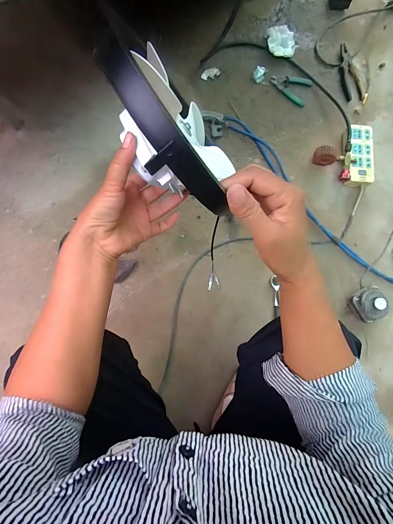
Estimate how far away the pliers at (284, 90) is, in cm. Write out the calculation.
Edge pixels: (270, 83), (312, 83)
Physical span across the line of sight ~ 13.2 cm
Apparent span = 312 - 270 = 42 px
Focal length ~ 270 px
Depth = focal length * physical span / apparent span = 270 * 13.2 / 42 = 84.9 cm
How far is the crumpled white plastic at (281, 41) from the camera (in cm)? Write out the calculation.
Edge pixels: (284, 24), (284, 57)
Physical span across the line of sight ~ 10.4 cm
Apparent span = 57 - 24 = 33 px
Depth = focal length * physical span / apparent span = 270 * 10.4 / 33 = 85.1 cm
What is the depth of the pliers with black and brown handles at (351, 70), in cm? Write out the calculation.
Edge pixels: (344, 43), (361, 102)
Physical span across the line of sight ~ 19.7 cm
Apparent span = sqrt((361 - 344)**2 + (102 - 43)**2) = 61 px
Depth = focal length * physical span / apparent span = 270 * 19.7 / 61 = 87.2 cm
